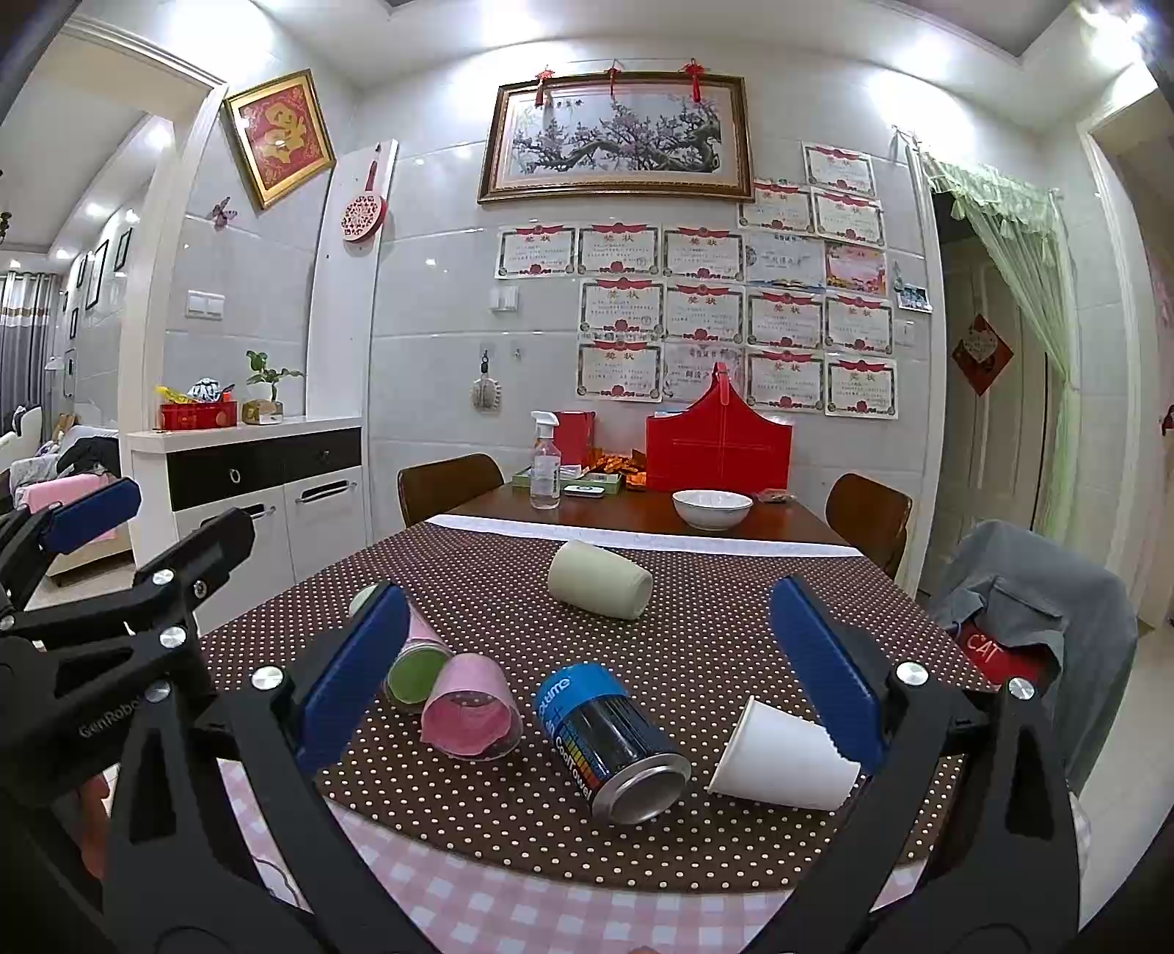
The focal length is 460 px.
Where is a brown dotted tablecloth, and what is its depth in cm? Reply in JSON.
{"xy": [513, 608], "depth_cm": 51.8}
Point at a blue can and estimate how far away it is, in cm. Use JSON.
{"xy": [608, 741], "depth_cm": 22.7}
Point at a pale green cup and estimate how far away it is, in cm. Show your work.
Pixel: (597, 591)
Edge pixels: (551, 564), (649, 600)
Apparent span = sqrt((649 - 551)^2 + (600 - 564)^2) = 104 px
Physical span ≈ 12.1 cm
Depth = focal length * physical span / apparent span = 460 * 12.1 / 104 = 53.5 cm
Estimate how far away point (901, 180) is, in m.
1.166
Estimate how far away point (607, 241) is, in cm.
140.5
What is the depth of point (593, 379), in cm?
146.7
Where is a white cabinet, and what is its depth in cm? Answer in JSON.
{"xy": [257, 483], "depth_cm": 109.3}
